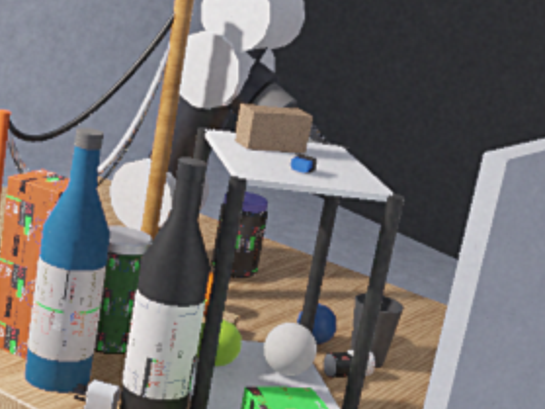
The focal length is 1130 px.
**Calculate the distance from the ball at pixel x=290, y=349 to the bottle at pixel x=69, y=276. Use a full sentence.**
The distance of the ball at pixel x=290, y=349 from the bottle at pixel x=69, y=276 is about 0.30 metres.

**Calculate the distance from the spot at pixel x=77, y=368 to the box at pixel x=272, y=130. Use a full sentence.**
The distance of the spot at pixel x=77, y=368 from the box at pixel x=272, y=130 is about 0.36 metres.

**Calculate the distance from the spot at pixel x=127, y=296 to the spot at pixel x=124, y=188. Use a full sentence.**
The distance of the spot at pixel x=127, y=296 from the spot at pixel x=124, y=188 is about 0.32 metres.

**Calculate the distance from the spot at pixel x=495, y=372 to the spot at pixel x=254, y=333. Use a full sentence.**
The distance of the spot at pixel x=495, y=372 from the spot at pixel x=254, y=333 is about 0.58 metres.

**Calculate the distance from the spot at pixel x=213, y=284 to the spot at pixel x=86, y=316. Use a full sentence.**
The distance of the spot at pixel x=213, y=284 from the spot at pixel x=86, y=316 is about 0.16 metres.

**Checking: how far is the ball at pixel x=290, y=349 from my camera right now? Use a full sentence.**
The ball at pixel x=290, y=349 lies at roughly 1.40 metres from the camera.

**How far away does the spot at pixel x=124, y=188 sit from the point where this was shot? Use a full sentence.**
Looking through the camera, the spot at pixel x=124, y=188 is about 1.68 metres away.

